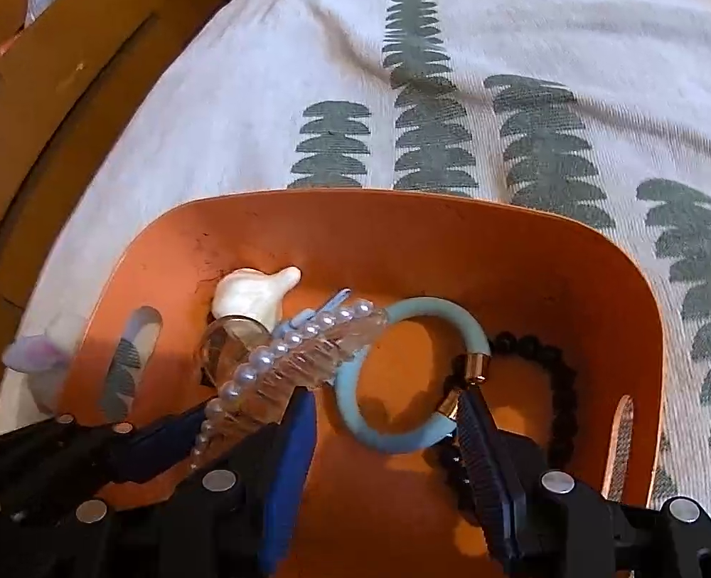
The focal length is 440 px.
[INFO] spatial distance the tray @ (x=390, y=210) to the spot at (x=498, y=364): 7.4 centimeters
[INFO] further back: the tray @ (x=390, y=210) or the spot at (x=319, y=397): the spot at (x=319, y=397)
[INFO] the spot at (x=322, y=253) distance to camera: 18.2 centimeters
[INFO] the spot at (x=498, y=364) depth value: 16.5 centimeters
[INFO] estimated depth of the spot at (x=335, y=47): 30.8 centimeters
